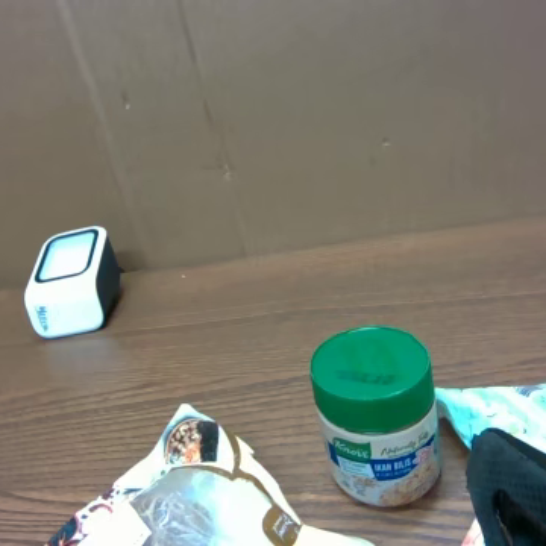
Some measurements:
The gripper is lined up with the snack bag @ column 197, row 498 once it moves 0.9 inches left and 6.5 inches down.
